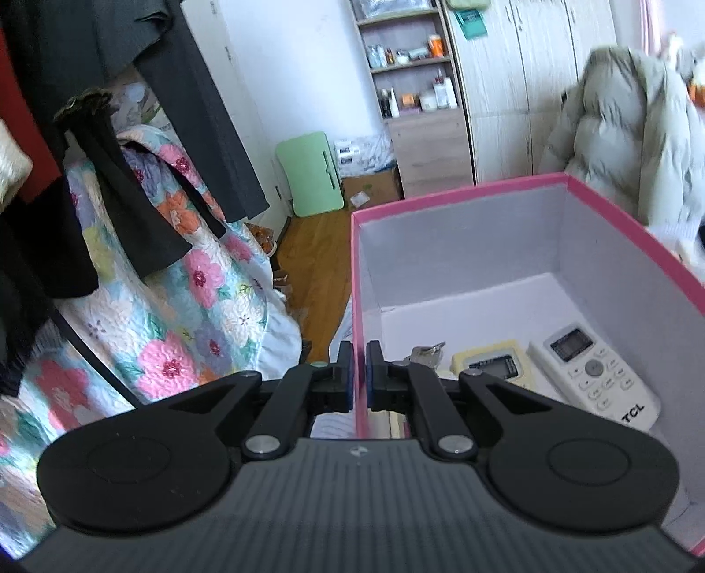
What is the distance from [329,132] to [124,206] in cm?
169.3

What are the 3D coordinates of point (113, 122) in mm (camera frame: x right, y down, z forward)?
(-629, -388, 620)

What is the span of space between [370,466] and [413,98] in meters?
2.017

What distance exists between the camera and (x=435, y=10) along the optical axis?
1306 millimetres

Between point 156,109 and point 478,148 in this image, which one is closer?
point 156,109

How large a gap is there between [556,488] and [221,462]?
0.063m

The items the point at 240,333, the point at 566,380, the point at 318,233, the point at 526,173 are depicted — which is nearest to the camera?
the point at 566,380

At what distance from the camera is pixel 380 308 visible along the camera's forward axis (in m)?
0.321

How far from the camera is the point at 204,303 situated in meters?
0.869

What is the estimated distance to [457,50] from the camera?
1.408 meters

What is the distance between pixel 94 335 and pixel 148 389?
0.560ft

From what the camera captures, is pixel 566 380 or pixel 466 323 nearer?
pixel 566 380

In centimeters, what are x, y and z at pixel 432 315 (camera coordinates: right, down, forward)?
(7.3, 4.1, 30.1)

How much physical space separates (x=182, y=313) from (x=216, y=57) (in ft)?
5.394

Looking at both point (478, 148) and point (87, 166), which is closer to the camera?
point (87, 166)

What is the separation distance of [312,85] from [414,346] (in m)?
2.083

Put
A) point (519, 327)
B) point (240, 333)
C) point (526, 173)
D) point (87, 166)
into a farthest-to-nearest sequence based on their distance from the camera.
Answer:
point (526, 173)
point (240, 333)
point (87, 166)
point (519, 327)

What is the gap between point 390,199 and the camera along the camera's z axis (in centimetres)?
212.1

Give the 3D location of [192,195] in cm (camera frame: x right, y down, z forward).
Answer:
(-46.6, -21.9, 84.9)

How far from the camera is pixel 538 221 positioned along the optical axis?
0.876 ft

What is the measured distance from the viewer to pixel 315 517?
1.64 inches

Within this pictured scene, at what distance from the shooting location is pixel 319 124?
80.85 inches

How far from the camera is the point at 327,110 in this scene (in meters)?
1.987
